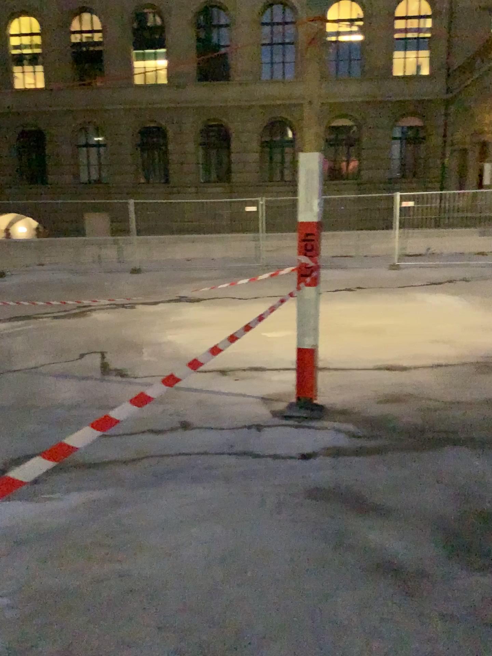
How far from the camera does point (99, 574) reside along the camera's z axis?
2.47 m

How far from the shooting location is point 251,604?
7.32 feet

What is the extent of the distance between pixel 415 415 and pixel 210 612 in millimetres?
2519

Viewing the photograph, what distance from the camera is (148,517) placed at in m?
2.92

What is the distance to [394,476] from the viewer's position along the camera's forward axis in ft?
10.6

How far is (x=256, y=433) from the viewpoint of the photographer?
3998 millimetres

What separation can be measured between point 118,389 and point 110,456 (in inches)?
51.5

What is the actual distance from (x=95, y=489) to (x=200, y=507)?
0.69m

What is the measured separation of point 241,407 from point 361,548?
78.7 inches

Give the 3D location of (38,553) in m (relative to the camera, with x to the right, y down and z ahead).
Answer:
(-1.01, 1.13, 2.65)

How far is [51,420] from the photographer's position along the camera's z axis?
4.36m

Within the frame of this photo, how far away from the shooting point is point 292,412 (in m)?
4.31

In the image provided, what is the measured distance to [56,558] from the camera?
2605 mm

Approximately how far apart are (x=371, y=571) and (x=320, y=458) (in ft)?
3.80

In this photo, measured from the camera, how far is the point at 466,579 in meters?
2.33

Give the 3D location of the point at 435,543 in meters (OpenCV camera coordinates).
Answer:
(0.91, 1.06, 2.58)

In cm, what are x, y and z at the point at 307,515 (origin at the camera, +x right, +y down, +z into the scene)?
(33, 103, 288)
